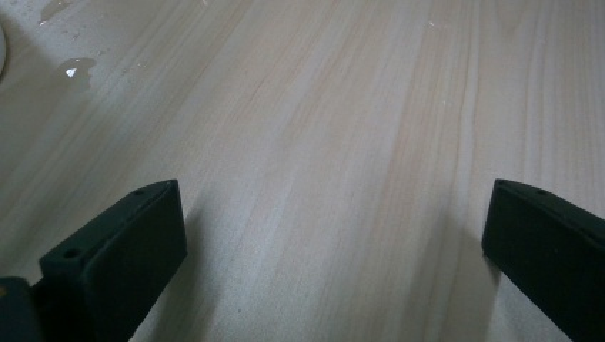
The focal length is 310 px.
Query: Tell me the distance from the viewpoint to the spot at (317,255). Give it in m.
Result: 0.095 metres
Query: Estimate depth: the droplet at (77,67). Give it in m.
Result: 0.130 metres
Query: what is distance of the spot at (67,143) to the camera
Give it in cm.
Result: 11.4 centimetres
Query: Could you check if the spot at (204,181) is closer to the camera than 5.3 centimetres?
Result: no
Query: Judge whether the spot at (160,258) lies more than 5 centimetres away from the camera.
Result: yes
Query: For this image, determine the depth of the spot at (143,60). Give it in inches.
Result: 5.2 inches
